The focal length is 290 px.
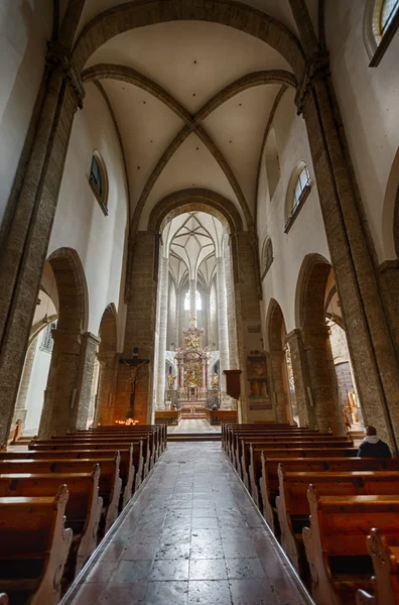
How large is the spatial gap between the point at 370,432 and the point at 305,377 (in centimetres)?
416

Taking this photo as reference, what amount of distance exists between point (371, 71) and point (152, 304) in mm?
10231

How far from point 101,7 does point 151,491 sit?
1104 cm

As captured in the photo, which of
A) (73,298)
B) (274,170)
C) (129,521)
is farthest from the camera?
(274,170)

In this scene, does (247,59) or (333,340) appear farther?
(333,340)

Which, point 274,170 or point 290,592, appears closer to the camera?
point 290,592

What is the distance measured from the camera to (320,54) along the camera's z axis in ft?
22.4

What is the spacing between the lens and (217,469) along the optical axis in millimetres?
5867

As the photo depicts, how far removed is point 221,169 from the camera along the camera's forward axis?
45.8ft

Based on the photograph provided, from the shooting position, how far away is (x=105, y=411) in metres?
11.0

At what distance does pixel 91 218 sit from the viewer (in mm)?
8688

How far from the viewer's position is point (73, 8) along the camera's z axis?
274 inches

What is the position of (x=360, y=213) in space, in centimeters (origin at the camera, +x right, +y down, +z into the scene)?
(305, -169, 553)

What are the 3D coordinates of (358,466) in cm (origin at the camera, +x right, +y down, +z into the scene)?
(181, 187, 333)

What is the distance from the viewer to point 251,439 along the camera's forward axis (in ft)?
17.6

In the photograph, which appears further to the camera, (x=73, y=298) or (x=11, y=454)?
(x=73, y=298)

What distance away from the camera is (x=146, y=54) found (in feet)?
31.1

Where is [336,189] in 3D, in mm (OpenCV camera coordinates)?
(2739, -2274, 5852)

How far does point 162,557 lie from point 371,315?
4542mm

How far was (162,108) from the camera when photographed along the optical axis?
11.5 metres

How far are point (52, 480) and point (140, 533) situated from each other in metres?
1.33

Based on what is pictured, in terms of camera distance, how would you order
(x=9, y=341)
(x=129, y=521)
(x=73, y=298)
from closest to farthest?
(x=129, y=521)
(x=9, y=341)
(x=73, y=298)

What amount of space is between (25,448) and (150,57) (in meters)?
14.0
